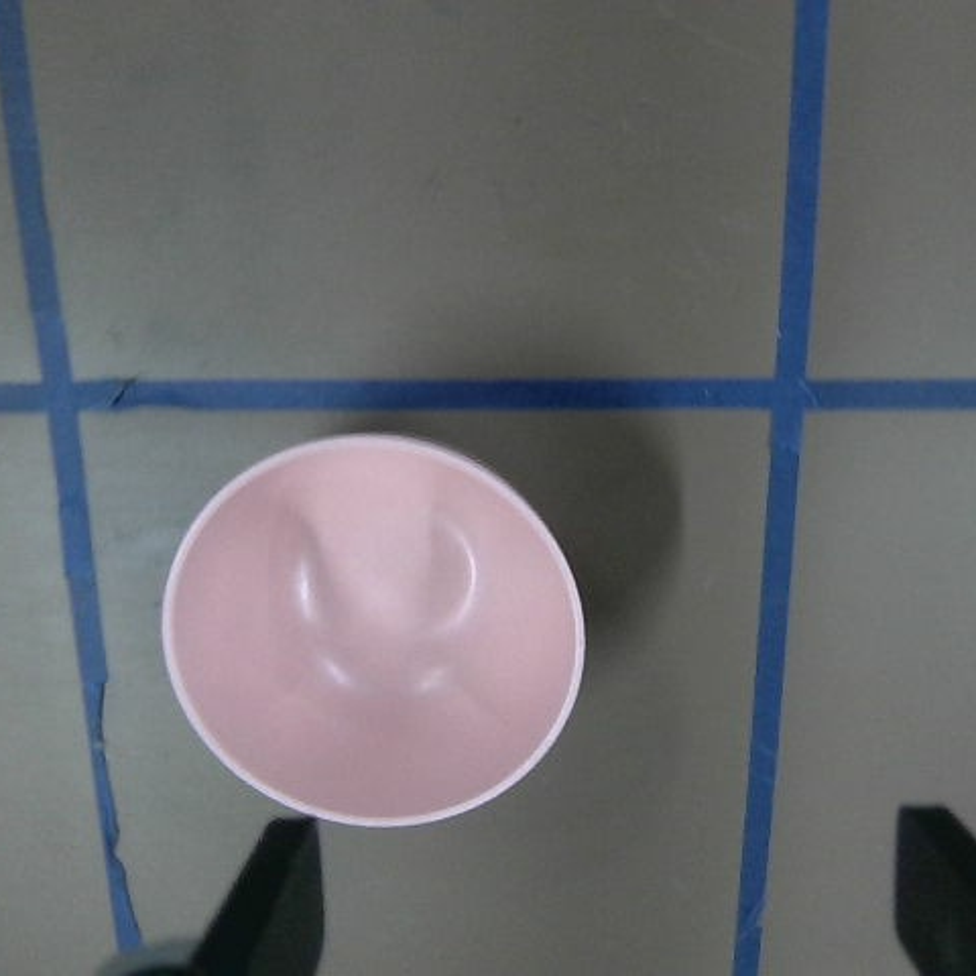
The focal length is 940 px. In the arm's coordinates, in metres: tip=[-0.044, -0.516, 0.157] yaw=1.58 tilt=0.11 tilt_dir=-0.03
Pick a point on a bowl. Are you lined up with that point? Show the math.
Bowl: pixel (373, 611)
Spot straight below the gripper: (578, 604)
Gap right in the image ≈ -0.068 m
Gap up in the image ≈ -0.015 m
Image right, in the arm's axes = (cos(yaw), sin(yaw)) = (cos(1.58), sin(1.58)) = (-0.009, 1.000)
Image up, in the arm's axes = (-sin(yaw), cos(yaw)) = (-1.000, -0.009)
Move = gap right × image right + gap up × image up = -0.068 × (-0.009, 1.000) + (-0.015) × (-1.000, -0.009) = (0.016, -0.068) m
New position = tip + move = (-0.044, -0.516) + (0.016, -0.068) = (-0.028, -0.584) m
Length of the move = √(0.016² + (-0.068)²) = 0.070 m
Lined up (within 0.02 m)? 0.070 ≥ 0.02, so no
